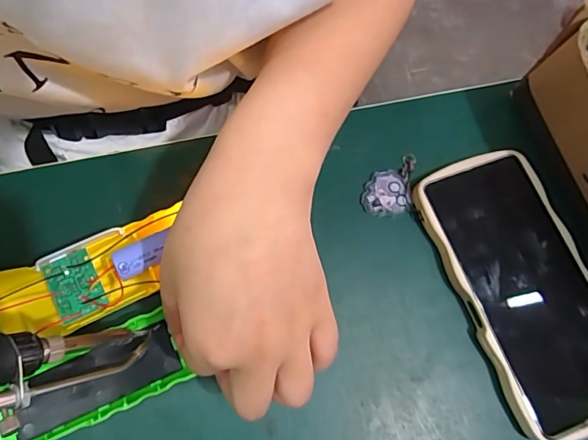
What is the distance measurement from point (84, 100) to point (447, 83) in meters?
1.160

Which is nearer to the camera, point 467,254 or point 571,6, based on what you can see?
point 467,254

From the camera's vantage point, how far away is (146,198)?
296mm

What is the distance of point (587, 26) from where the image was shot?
11.04 inches

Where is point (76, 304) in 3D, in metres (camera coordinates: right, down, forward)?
(-0.119, 0.046, 0.249)

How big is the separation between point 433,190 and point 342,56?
0.394ft

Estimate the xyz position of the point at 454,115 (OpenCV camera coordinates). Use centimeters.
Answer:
(11.3, -7.5, 34.6)

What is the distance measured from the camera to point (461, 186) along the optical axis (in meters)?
0.319

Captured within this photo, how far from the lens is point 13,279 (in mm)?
251

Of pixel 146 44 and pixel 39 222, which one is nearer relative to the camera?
pixel 146 44

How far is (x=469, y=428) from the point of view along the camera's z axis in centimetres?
29.3

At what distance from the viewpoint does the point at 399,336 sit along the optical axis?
0.983 ft

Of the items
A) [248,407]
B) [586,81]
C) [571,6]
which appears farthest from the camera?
[571,6]

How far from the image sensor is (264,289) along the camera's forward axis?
0.205 metres

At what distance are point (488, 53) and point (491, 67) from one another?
40mm

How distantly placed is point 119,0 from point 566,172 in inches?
11.46

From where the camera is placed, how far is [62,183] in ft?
0.958

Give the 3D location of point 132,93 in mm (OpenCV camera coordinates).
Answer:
(-88, -69, 244)

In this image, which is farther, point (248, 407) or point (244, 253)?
point (248, 407)

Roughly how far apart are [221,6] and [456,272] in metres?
0.214

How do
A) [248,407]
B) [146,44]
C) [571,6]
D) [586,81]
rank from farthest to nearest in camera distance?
[571,6]
[586,81]
[248,407]
[146,44]

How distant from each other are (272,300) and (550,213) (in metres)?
0.216

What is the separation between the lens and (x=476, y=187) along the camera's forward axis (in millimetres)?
321
